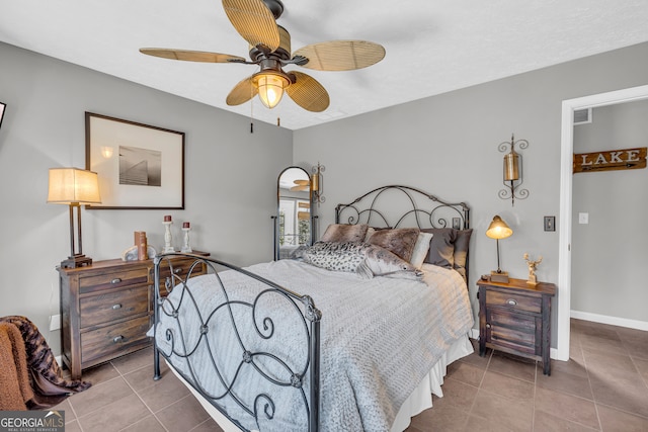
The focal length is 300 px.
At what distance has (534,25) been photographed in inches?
78.0

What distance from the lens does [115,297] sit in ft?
7.97

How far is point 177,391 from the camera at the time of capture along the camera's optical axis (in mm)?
2113

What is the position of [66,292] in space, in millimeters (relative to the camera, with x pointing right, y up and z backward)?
(-2016, -602, -2312)

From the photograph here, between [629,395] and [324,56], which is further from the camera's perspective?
[629,395]

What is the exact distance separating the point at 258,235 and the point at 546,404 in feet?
10.8

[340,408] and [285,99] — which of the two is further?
[285,99]

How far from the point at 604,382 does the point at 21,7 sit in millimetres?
4686

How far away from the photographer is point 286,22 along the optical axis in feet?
6.34

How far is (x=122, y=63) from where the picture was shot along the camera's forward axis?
248cm

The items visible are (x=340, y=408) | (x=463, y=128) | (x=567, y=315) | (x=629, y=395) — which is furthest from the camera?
(x=463, y=128)

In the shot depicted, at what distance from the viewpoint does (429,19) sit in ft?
6.27

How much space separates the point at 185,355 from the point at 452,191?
2757 mm

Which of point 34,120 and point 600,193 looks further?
point 600,193

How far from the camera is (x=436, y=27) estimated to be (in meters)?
2.00

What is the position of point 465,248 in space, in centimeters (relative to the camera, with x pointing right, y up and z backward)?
(136, -31, -285)

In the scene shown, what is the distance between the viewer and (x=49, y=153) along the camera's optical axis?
7.90ft

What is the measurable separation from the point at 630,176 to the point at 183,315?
14.8 feet

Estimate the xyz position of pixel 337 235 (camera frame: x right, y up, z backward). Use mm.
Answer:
(152, -214, -3291)

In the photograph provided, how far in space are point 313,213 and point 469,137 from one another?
2.17 m

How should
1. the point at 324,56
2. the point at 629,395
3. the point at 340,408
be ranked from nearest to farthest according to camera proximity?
the point at 340,408 → the point at 324,56 → the point at 629,395

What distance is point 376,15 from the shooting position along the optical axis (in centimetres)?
187

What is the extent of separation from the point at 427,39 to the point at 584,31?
1.07m
